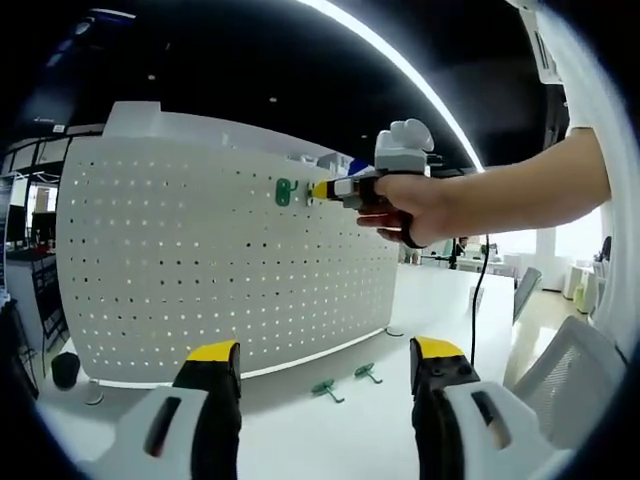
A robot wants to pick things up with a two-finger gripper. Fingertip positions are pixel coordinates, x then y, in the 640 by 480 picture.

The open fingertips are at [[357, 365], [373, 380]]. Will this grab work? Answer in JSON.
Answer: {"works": true}

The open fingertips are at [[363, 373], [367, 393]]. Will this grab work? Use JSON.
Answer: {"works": false, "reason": "finger_hits_object"}

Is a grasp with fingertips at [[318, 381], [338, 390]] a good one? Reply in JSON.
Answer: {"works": true}

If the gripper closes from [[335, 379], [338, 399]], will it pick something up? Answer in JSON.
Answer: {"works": false, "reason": "slips"}

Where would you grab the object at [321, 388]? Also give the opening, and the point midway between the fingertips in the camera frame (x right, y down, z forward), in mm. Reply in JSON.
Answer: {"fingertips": [[301, 386], [343, 389]], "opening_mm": 68, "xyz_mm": [-1, 235, 287]}

